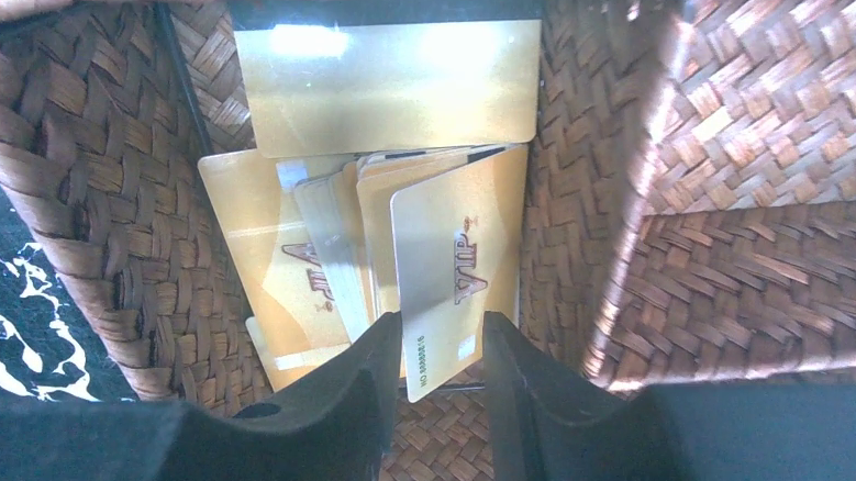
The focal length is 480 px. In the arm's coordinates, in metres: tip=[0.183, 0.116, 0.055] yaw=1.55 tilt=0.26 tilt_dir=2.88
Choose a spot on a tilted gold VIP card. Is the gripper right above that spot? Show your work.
Tilted gold VIP card: at (459, 267)
Going straight down, the gripper lands at: (421, 291)
Offset right in the picture ≈ 0.014 m
Offset up in the picture ≈ 0.002 m
Picture right, in the arm's axes = (cos(yaw), sin(yaw)) = (cos(1.55), sin(1.55)) = (0.021, 1.000)
Picture up, in the arm's axes = (-sin(yaw), cos(yaw)) = (-1.000, 0.021)
Move = offset right × picture right + offset up × picture up = 0.014 × (0.021, 1.000) + 0.002 × (-1.000, 0.021) = (-0.002, 0.014) m
Target = tip + move = (0.183, 0.116) + (-0.002, 0.014) = (0.181, 0.130) m
Length of the move = √((-0.002)² + 0.014²) = 0.014 m
Lined up (within 0.02 m)? 0.014 < 0.02, so yes
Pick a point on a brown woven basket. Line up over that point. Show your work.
Brown woven basket: at (91, 212)
Going straight down, the gripper lands at: (421, 291)
Offset right in the picture ≈ -0.064 m
Offset up in the picture ≈ 0.055 m
Picture right, in the arm's axes = (cos(yaw), sin(yaw)) = (cos(1.55), sin(1.55)) = (0.021, 1.000)
Picture up, in the arm's axes = (-sin(yaw), cos(yaw)) = (-1.000, 0.021)
Move = offset right × picture right + offset up × picture up = -0.064 × (0.021, 1.000) + 0.055 × (-1.000, 0.021) = (-0.056, -0.063) m
Target = tip + move = (0.183, 0.116) + (-0.056, -0.063) = (0.127, 0.053) m
Length of the move = √((-0.056)² + (-0.063)²) = 0.084 m
Lined up already (within 0.02 m)? 0.084 ≥ 0.02, so no
